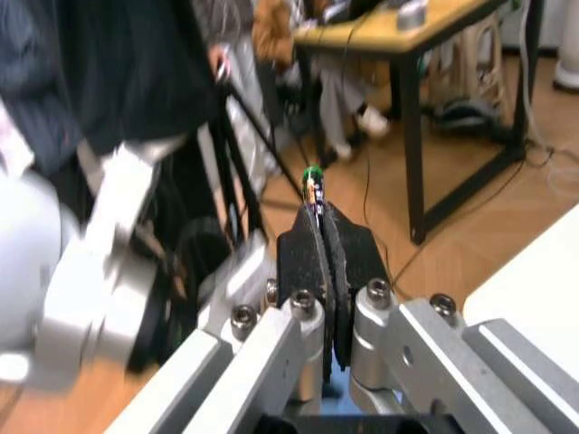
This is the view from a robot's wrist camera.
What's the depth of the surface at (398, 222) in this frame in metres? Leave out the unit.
1.54
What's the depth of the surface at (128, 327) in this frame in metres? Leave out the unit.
0.19
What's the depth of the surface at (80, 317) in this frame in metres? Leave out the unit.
0.19
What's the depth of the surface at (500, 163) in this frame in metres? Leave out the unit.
1.50
